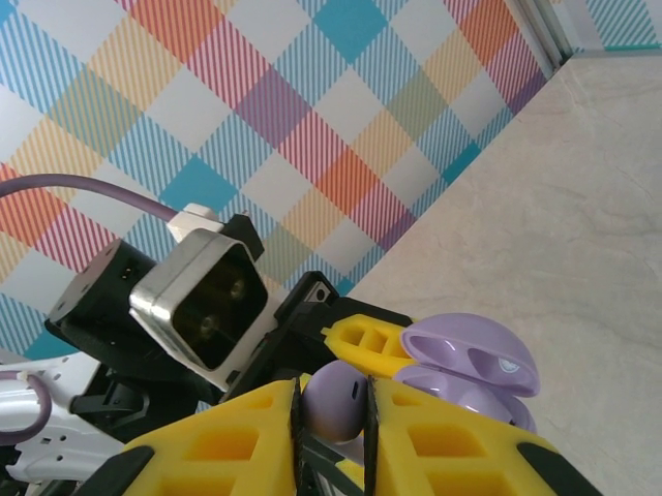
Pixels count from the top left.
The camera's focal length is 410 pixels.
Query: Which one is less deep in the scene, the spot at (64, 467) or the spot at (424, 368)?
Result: the spot at (424, 368)
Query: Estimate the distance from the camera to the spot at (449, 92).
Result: 69.9 centimetres
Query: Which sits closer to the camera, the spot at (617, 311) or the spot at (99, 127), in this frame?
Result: the spot at (617, 311)
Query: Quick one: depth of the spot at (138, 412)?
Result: 26.2 centimetres
